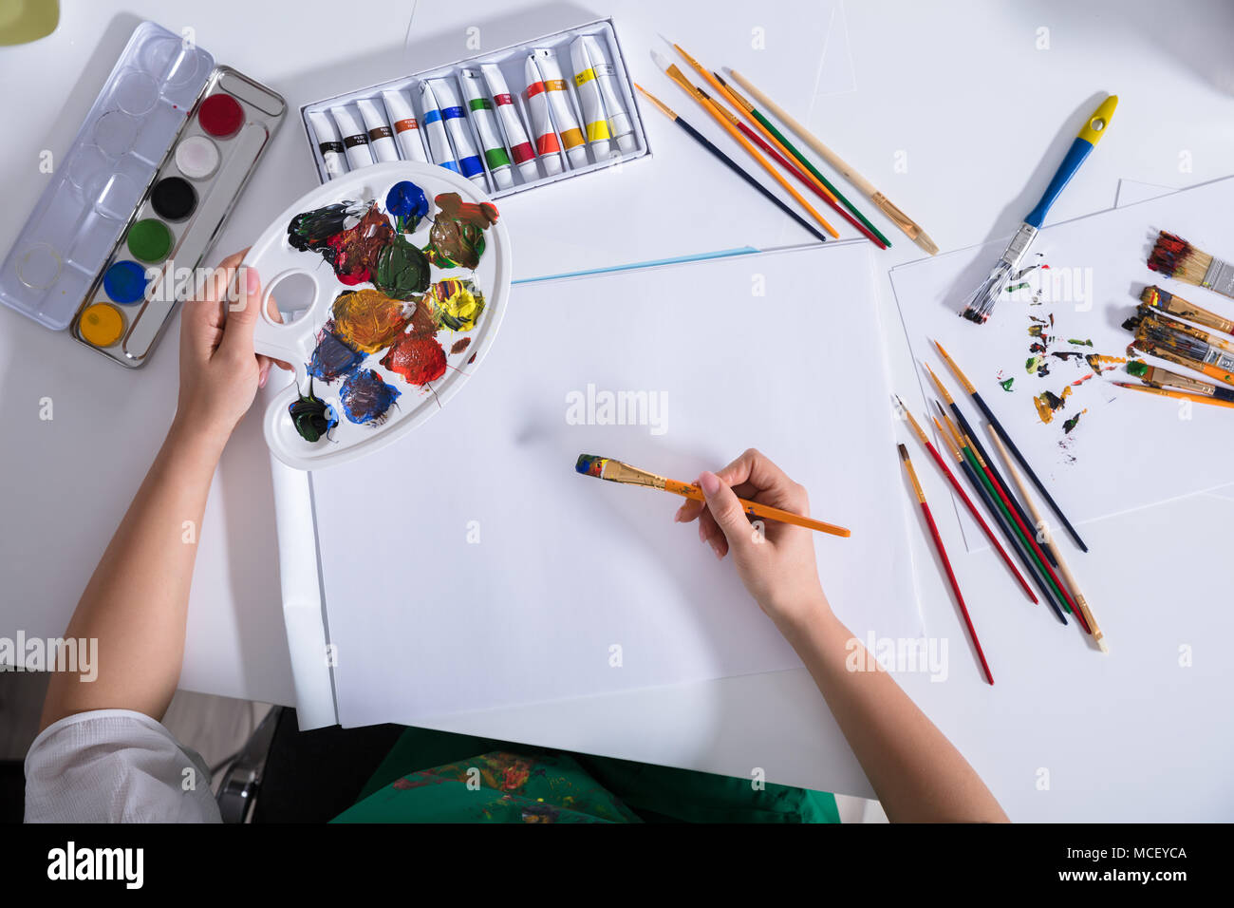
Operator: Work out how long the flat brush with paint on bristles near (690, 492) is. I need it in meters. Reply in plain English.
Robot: The actual length of the flat brush with paint on bristles near (690, 492) is close to 0.180 metres.
